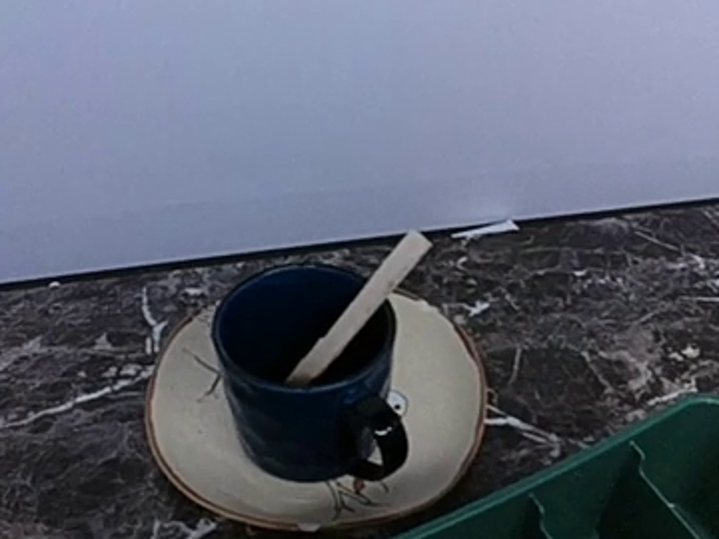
Is the spot at pixel column 38, row 8 less than 200 millimeters away from where the picture was taken? (Y/N)
N.
How far off is the spot at pixel column 638, row 498 from whoever took this picture in millimeters? Use a full sentence.
The camera's distance to the spot at pixel column 638, row 498 comes out to 295 millimeters.
Could you estimate how far the spot at pixel column 260, row 342 is from the camera in millimeters? Use a full sentence.
The spot at pixel column 260, row 342 has a depth from the camera of 365 millimeters.
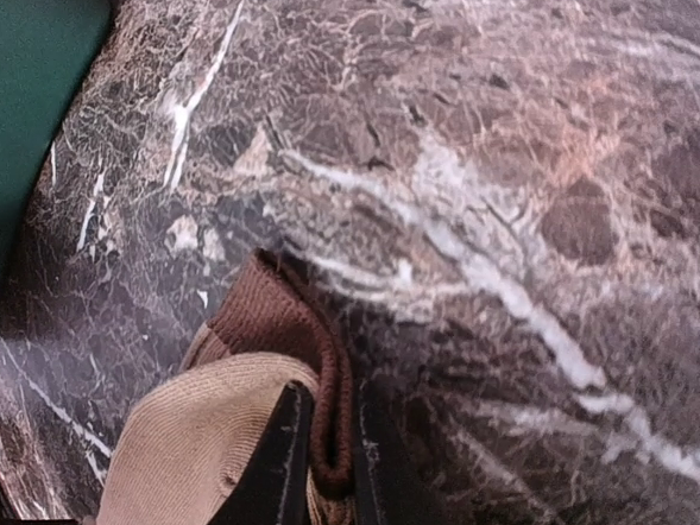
Is the spot at pixel column 393, row 93 less than 50 millimeters away from where the picture was taken? (Y/N)
N.
How far off is the spot at pixel column 260, row 57 from whoever took this picture in millimeters? Use a full sentence.
The camera's distance to the spot at pixel column 260, row 57 comes out to 112 millimeters.
Could you estimate how far the spot at pixel column 193, row 155 is from the camera in millimeters? Use a full sentence.
The spot at pixel column 193, row 155 has a depth from the camera of 123 millimeters.
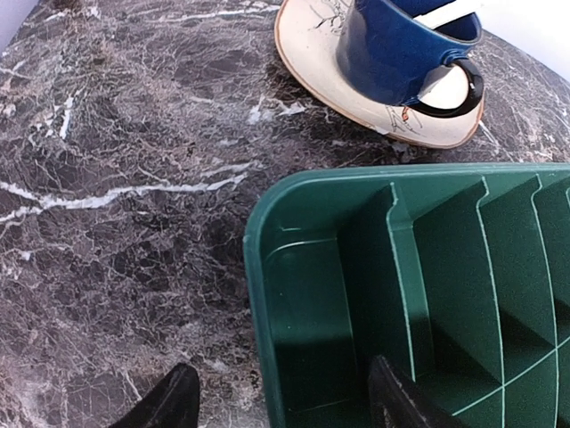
Is the spot at pixel column 331, row 405 less than 100 millimeters away from where the picture was taken? (Y/N)
N.
How far off is the spot at pixel column 232, row 203 from whoever took this picture in millimeters? Use a full sentence.
The camera's distance to the spot at pixel column 232, row 203 comes out to 191 millimeters.
Could you estimate how far the spot at pixel column 197, row 168 is from the camera in millimeters? Use a full sentence.
The spot at pixel column 197, row 168 has a depth from the camera of 195 millimeters.
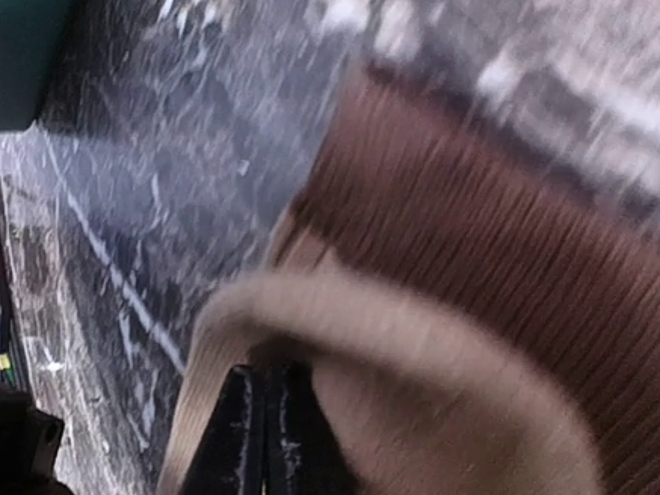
Is the spot at pixel column 333, row 234 less than 50 millimeters away from where the picture was taken? (Y/N)
N.
How far off is the spot at pixel column 496, row 491 from whoever took this picture in millimeters? Use a full sentence.
The camera's distance to the spot at pixel column 496, row 491 comes out to 66 millimeters.
Could you estimate how far the spot at pixel column 239, row 201 is from the camera in millimeters? Use a full sentence.
The spot at pixel column 239, row 201 has a depth from the camera of 110 millimeters.
